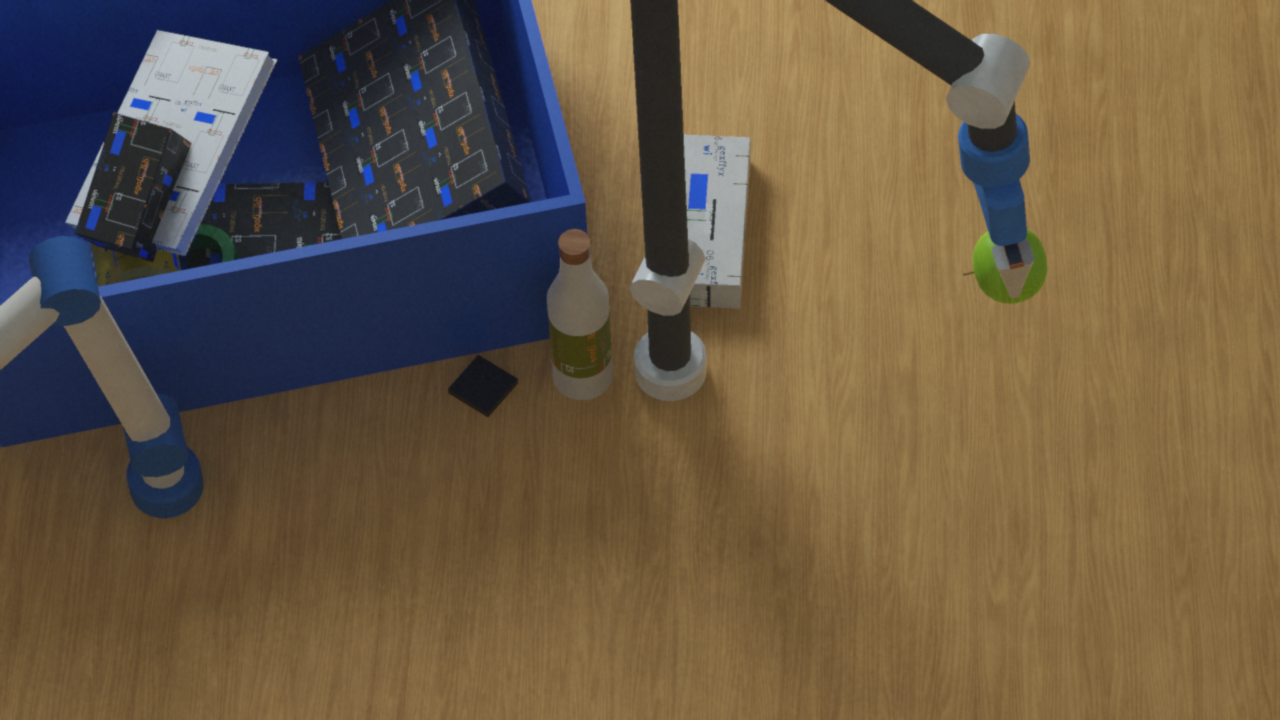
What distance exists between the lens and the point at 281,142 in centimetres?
398.2

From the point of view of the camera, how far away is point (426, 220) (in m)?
3.794

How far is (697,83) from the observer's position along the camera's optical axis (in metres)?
4.015

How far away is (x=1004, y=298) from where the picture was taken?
3422 mm

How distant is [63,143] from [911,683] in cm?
107.4

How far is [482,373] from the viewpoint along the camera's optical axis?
3811 millimetres

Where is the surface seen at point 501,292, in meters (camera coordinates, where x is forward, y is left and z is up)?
(3.757, 0.136, 0.066)

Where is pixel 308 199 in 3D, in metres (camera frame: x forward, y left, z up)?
(3.929, 0.340, 0.165)

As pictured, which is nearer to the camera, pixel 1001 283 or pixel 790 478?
pixel 1001 283

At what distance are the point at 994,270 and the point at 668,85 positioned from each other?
0.334m

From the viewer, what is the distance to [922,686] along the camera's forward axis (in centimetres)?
361.7

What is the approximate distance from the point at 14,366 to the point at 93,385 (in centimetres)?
9.0

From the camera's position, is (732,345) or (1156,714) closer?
(1156,714)

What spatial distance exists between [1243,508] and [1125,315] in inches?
9.76

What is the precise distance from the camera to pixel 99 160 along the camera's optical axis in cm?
370.3

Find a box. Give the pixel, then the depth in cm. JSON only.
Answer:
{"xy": [412, 118], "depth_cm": 386.5}

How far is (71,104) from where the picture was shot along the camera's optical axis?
157.03 inches
